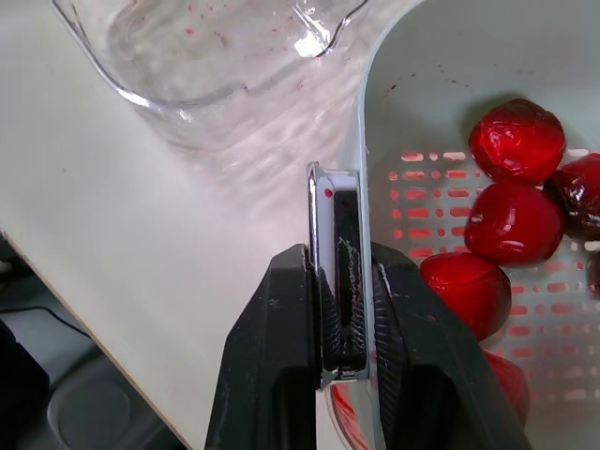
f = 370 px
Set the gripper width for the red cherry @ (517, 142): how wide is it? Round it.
approximately 0.03 meters
